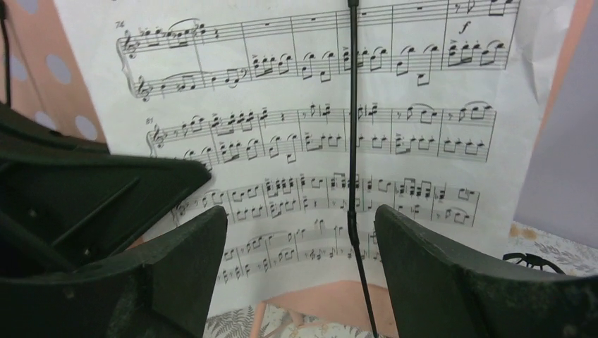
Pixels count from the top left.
To move the view from the black stand post at [354, 134] over to the page at [216, 75], should the frame pan left or right?
Left
Shifting my gaze from the page at [216, 75] to the black stand post at [354, 134] in this shot, do my eyes move left or right?
Right
